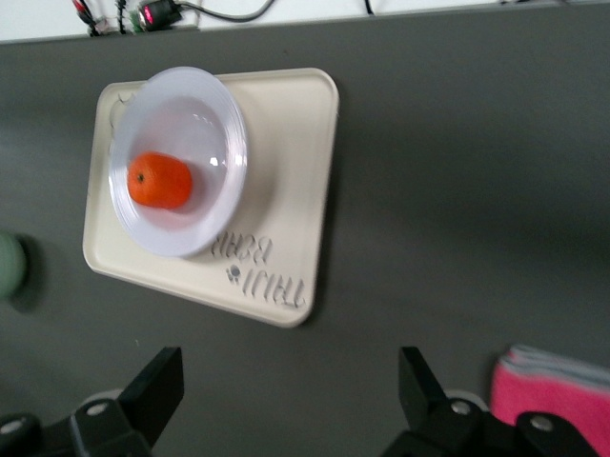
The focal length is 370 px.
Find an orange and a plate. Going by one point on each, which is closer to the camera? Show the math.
Orange: pixel (159, 180), depth ≈ 41.4 cm
Plate: pixel (185, 116), depth ≈ 46.8 cm
Depths: 41.4 < 46.8
Closer: orange
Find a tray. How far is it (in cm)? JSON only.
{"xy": [257, 273], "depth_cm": 41.2}
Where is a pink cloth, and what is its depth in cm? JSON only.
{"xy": [535, 380], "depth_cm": 27.9}
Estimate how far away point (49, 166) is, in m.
0.609
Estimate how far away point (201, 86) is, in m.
0.413
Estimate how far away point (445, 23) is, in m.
0.332
